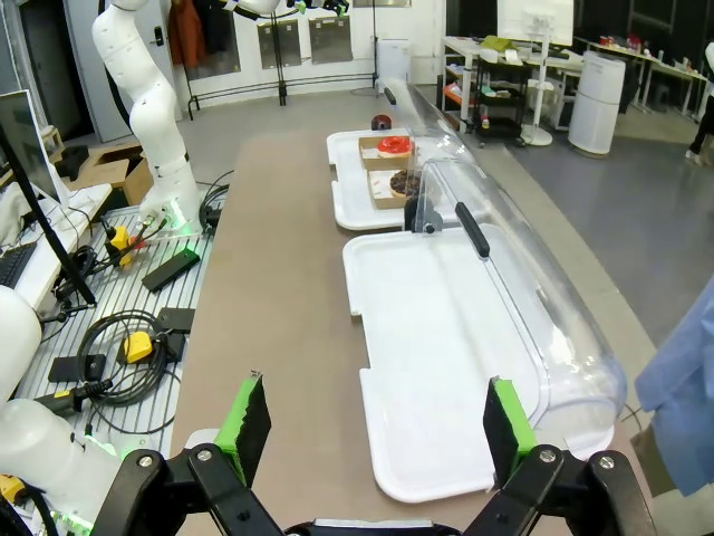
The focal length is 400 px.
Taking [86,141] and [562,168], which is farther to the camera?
[86,141]

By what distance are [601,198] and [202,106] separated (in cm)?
394.4

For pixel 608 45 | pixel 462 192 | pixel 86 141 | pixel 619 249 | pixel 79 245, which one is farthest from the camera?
pixel 86 141

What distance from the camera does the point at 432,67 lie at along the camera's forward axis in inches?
155.53

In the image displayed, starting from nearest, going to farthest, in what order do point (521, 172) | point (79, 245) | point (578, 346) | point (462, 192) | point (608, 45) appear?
point (578, 346)
point (462, 192)
point (79, 245)
point (521, 172)
point (608, 45)

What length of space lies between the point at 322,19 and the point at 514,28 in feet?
6.732

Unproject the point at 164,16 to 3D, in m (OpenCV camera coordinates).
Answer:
(-1.792, -2.413, 2.879)

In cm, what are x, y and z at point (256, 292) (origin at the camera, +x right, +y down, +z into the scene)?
(-17.4, 2.4, 67.2)

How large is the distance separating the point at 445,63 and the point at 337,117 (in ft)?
3.716

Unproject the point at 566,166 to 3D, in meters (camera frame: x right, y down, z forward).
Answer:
(1.611, -0.860, 2.786)

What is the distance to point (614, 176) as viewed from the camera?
2693mm

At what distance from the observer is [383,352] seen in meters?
0.563

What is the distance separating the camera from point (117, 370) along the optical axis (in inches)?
28.22

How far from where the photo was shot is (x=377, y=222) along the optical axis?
761 millimetres

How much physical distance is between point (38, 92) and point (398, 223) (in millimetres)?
4363

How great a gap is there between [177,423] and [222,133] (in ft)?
11.069

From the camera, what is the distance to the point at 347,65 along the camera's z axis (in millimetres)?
3889

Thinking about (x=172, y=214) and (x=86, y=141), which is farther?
(x=86, y=141)

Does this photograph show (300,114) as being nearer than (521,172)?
No

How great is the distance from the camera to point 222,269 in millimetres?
716

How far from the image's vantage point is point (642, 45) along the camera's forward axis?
342.5 centimetres

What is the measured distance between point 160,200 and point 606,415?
3.612 feet

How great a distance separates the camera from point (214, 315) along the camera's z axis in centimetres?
63.6
